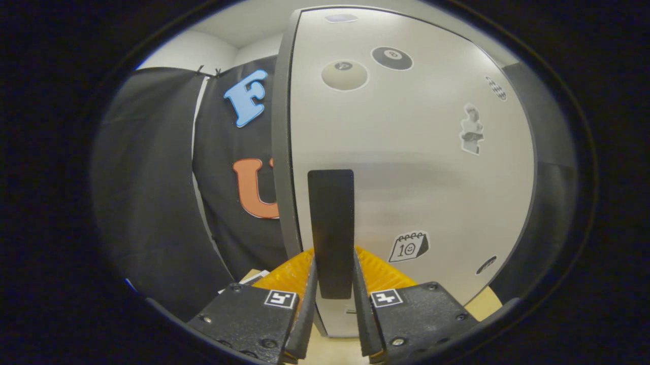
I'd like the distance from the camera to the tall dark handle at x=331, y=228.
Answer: 11.8 centimetres.
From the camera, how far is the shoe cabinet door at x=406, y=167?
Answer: 13.2 centimetres.
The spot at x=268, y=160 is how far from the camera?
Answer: 67.1 centimetres.
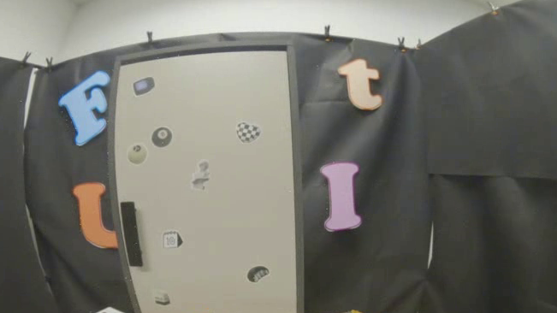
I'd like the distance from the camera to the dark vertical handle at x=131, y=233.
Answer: 50.9 centimetres.
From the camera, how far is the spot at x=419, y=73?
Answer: 135.7 centimetres.
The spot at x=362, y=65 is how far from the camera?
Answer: 132.3 centimetres.
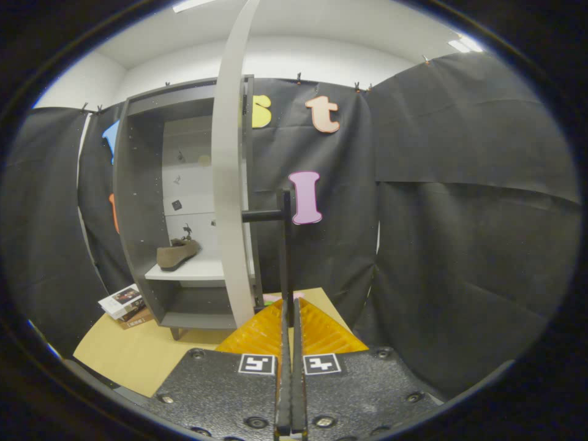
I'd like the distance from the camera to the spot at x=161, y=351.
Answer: 16.2 centimetres.
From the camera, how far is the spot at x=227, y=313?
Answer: 21.2 centimetres.
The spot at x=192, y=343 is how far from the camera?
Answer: 19.4 centimetres.
